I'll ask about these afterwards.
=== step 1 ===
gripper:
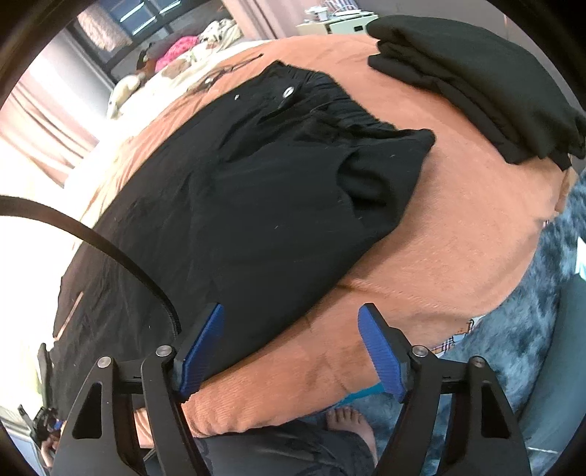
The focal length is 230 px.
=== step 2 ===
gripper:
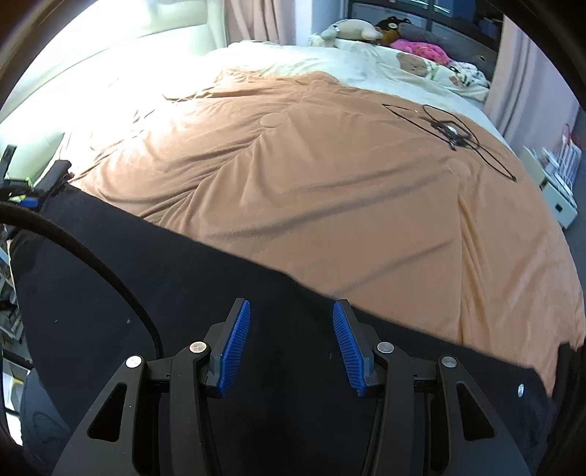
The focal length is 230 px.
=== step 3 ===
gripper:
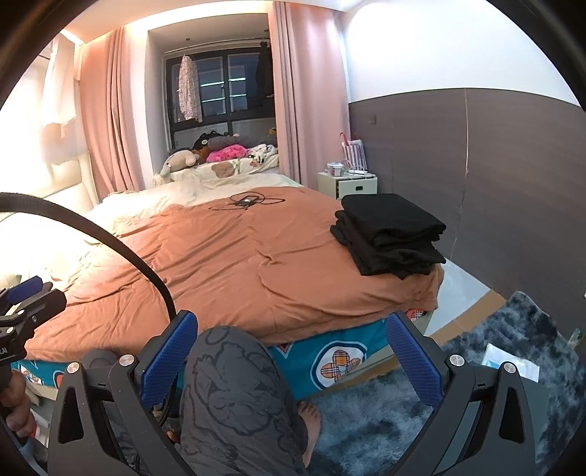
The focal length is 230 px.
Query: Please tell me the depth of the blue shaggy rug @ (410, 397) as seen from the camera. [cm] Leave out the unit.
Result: 60.2
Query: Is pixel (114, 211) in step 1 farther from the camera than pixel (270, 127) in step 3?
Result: nope
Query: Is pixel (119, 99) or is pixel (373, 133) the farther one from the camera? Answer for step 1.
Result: pixel (119, 99)
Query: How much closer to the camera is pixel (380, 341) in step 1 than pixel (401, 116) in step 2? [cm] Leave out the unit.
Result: 33.9
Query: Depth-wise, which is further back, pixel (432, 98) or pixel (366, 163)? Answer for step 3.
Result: pixel (366, 163)
